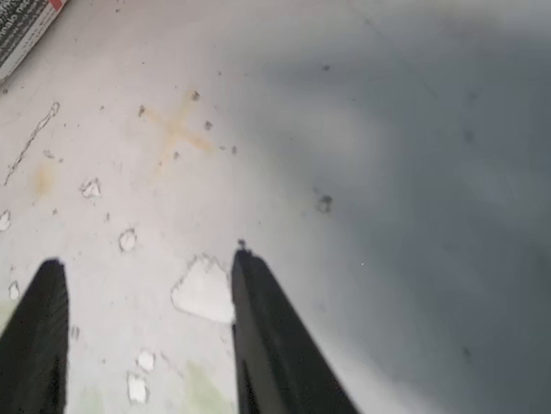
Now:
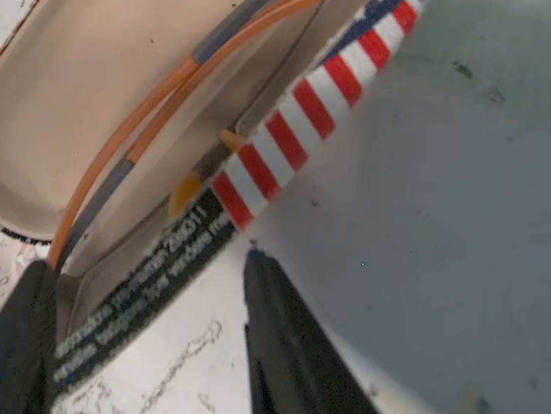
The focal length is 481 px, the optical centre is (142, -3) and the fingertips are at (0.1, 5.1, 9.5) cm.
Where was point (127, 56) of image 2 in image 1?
out of view
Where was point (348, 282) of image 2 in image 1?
[132, 50]
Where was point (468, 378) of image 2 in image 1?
[190, 82]
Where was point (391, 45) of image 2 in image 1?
out of view
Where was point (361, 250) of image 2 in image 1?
[140, 28]
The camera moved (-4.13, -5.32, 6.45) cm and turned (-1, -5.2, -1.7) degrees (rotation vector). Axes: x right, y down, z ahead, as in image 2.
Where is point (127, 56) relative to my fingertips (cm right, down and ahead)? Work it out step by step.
Match in image 1: out of view, so can't triangulate
Depth by eye ≈ 15.6 cm
Right of the camera = (x - centre x) * depth / focal length = (127 - 142) * 15.6 / 481 = -0.5 cm
Down from the camera = (y - centre y) * depth / focal length = (56 - (-3)) * 15.6 / 481 = 1.9 cm
Offset = (right, down, depth) - fingertips = (-0.5, 1.9, 15.6) - (0.1, 5.1, 9.5) = (-0.6, -3.2, 6.1) cm
Between the fingers? no
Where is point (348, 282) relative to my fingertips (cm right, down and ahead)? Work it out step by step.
Match in image 1: (132, 50)
Lens distortion: small
Without the rotation = (132, 50) rotated by (1, 5.2, 1.7) degrees = (174, 42)
Shift in y = 42 - 282 = -240 px
Pixels from centre = 42 - (-3) = 45 px
Depth = (focal length * move down - pixels from centre * move ahead) / shift = (481 * (-5.32) - 45 * 6.45) / (-240) = (-2558.92 - 290.25) / (-240) = -2849.17 / (-240) = 11.9 cm
Right of the camera ≈ 5.1 cm
Down from the camera ≈ 6.6 cm
Offset = (right, down, depth) - fingertips = (5.1, 6.6, 11.9) - (0.1, 5.1, 9.5) = (5.0, 1.5, 2.4) cm
Between the fingers? no
